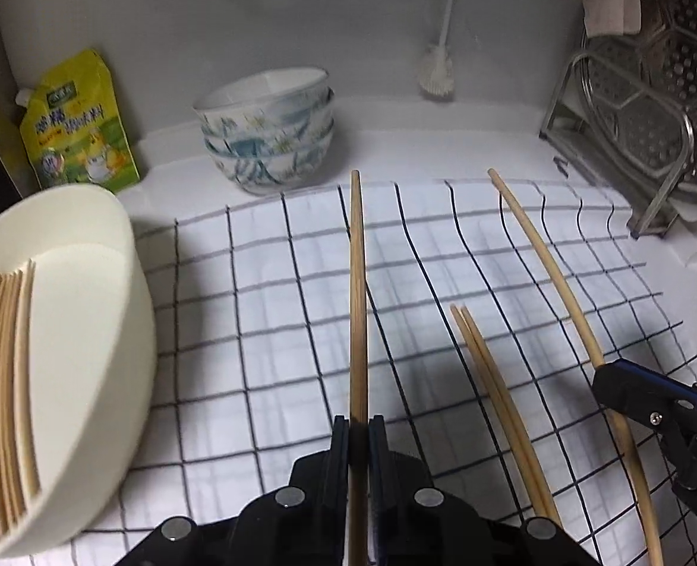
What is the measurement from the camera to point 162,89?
31.9 centimetres

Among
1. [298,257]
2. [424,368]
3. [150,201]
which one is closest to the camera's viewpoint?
[424,368]

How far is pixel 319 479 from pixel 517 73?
0.512m

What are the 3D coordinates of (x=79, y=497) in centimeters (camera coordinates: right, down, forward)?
(-13.0, 9.5, 11.4)

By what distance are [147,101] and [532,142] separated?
49.0 centimetres

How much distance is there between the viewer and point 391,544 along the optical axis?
0.198ft

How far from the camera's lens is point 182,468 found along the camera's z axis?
0.177 metres

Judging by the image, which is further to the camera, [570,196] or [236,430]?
[570,196]

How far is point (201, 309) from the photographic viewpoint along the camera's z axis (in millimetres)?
247

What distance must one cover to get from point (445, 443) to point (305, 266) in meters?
0.160

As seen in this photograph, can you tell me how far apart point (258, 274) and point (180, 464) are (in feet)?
0.477

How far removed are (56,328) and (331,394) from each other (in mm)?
216

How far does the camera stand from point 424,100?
405 mm

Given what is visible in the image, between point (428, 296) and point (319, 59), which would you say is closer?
point (428, 296)

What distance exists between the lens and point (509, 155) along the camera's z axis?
1.355ft

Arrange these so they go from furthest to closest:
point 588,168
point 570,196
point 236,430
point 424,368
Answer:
point 588,168 > point 570,196 > point 424,368 > point 236,430

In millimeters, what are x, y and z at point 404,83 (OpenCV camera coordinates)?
(64, -242, 388)

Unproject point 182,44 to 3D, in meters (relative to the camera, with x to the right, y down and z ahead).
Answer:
(-0.169, -0.254, 0.289)

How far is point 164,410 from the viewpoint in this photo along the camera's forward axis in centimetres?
20.0

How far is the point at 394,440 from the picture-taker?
195mm

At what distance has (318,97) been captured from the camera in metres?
0.263

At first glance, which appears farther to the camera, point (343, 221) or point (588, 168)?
point (588, 168)

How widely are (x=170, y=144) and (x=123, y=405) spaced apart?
0.322 metres
